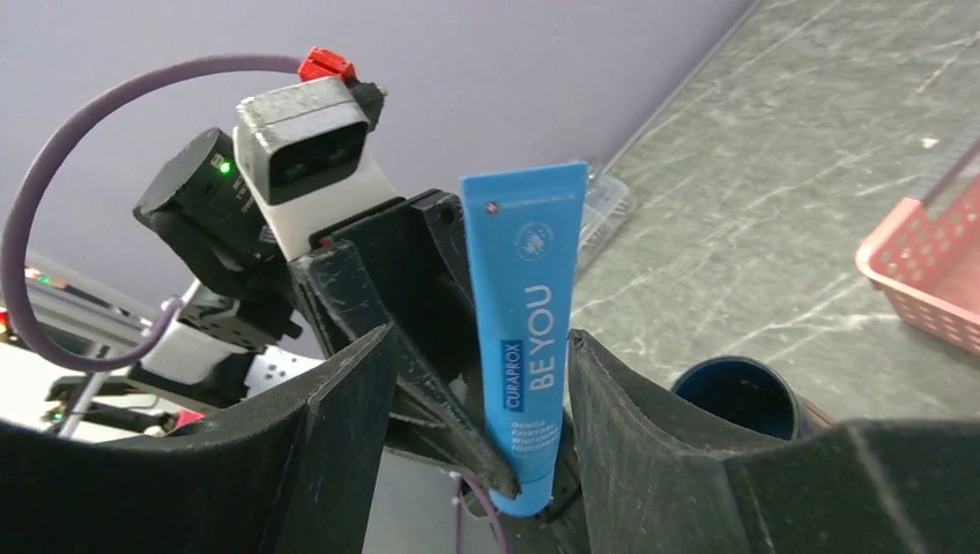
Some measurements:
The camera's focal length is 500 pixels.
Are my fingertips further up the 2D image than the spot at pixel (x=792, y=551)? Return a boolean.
true

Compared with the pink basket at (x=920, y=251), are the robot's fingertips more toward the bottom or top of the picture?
bottom

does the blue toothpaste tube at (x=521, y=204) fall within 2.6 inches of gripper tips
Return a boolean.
true

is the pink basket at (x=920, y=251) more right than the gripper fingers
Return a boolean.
true

